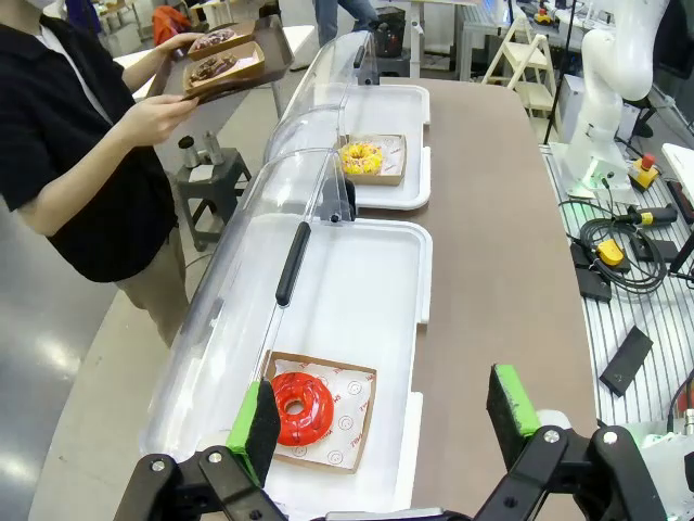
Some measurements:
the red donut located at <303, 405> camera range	44.4 centimetres
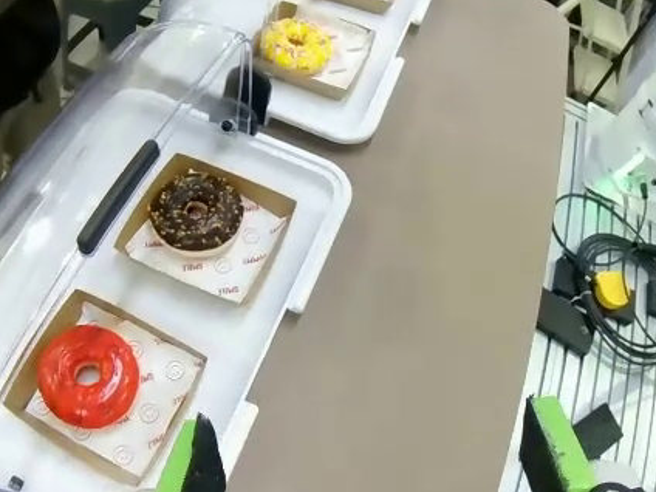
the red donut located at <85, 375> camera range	45.5 centimetres
